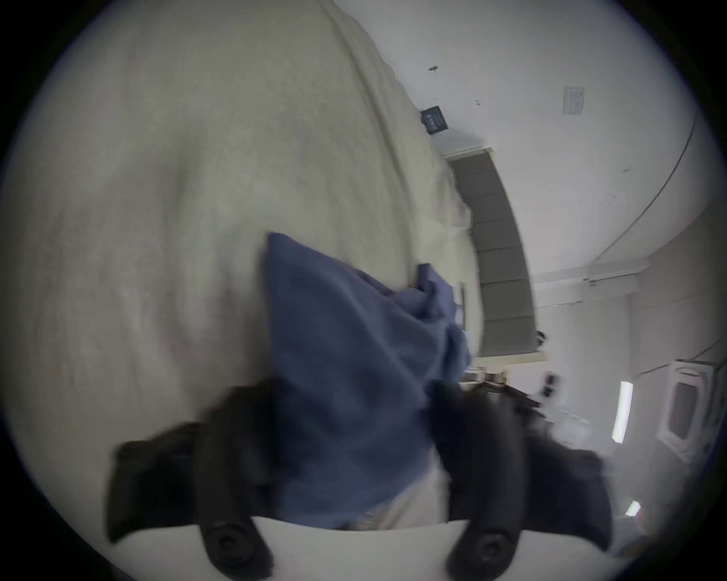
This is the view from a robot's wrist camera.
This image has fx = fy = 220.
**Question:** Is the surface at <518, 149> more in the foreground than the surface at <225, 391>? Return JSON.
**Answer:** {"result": false}

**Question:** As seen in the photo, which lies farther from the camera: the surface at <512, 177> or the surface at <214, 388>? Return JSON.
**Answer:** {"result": "surface at <512, 177>"}

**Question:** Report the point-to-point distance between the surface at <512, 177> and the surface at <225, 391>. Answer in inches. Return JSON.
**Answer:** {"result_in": 74.3}

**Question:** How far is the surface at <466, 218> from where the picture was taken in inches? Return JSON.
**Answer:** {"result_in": 35.6}

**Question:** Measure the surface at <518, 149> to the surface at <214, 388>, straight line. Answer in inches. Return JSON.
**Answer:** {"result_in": 67.3}

